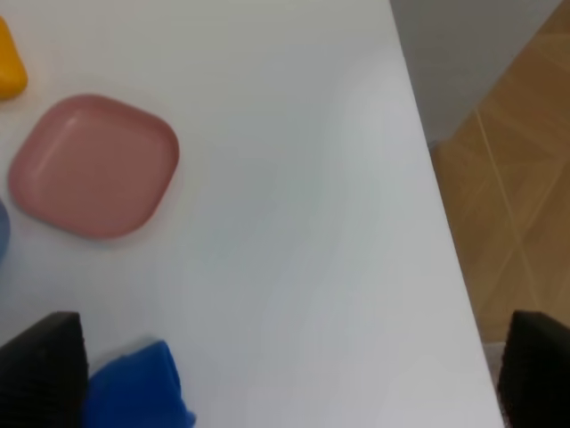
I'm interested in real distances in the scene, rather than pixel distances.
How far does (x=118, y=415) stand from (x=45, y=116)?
0.279 meters

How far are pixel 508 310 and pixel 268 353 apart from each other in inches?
41.50

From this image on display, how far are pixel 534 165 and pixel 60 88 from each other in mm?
1337

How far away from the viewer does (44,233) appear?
480 mm

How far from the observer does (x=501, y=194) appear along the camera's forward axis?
1469 millimetres

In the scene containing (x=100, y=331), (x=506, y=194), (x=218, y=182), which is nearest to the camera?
(x=100, y=331)

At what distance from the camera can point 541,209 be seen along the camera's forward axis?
1471 mm

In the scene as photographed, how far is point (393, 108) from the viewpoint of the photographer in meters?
0.585

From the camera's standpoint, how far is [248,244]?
1.650 feet

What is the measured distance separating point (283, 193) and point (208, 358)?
170mm

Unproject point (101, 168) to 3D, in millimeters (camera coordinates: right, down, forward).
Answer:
(-172, -43, 507)

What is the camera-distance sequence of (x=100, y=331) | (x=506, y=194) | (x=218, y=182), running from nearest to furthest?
(x=100, y=331) < (x=218, y=182) < (x=506, y=194)

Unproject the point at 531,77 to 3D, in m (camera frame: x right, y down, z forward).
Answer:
(0.724, -0.409, 1.626)

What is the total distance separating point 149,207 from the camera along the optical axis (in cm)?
49.9

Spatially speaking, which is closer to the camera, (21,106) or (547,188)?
(21,106)

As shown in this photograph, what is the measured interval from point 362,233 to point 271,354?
0.478 ft

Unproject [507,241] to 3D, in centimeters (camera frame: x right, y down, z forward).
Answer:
(57.3, 6.8, 142.3)

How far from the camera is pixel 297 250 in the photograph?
50.8 centimetres

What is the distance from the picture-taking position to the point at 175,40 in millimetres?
578

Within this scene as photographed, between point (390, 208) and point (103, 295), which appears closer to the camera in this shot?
point (103, 295)

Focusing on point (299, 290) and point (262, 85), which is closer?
point (299, 290)

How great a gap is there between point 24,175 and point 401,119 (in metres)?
0.374

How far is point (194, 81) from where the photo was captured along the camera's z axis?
22.13 inches
